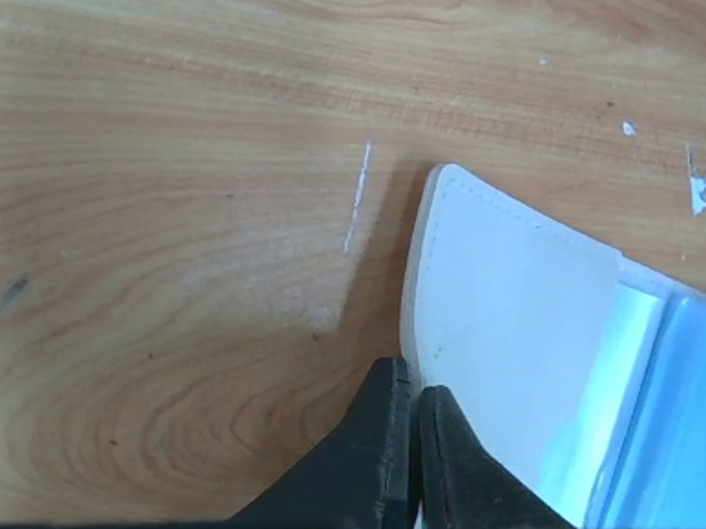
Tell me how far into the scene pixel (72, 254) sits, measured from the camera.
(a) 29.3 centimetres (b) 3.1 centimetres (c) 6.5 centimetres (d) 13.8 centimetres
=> (d)
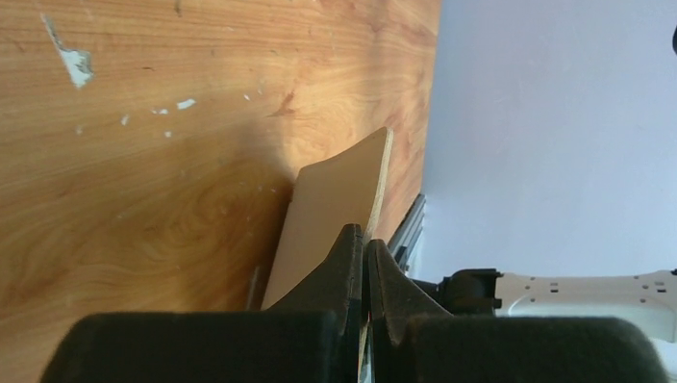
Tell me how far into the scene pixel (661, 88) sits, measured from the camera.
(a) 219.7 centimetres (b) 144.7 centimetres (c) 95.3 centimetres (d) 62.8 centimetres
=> (d)
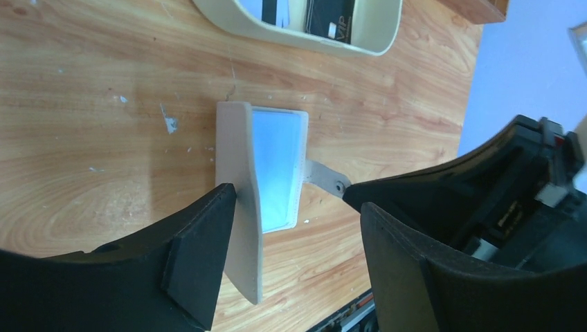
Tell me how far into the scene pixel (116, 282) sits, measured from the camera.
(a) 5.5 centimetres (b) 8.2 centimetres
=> (a)
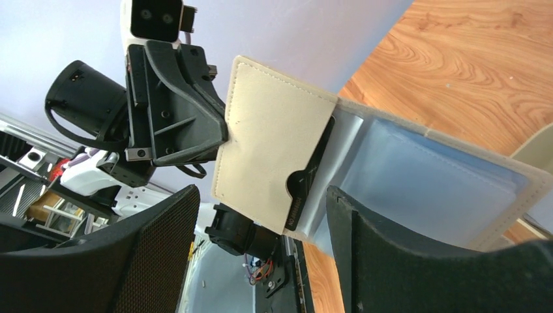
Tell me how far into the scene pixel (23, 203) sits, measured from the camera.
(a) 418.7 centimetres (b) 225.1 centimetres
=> (a)
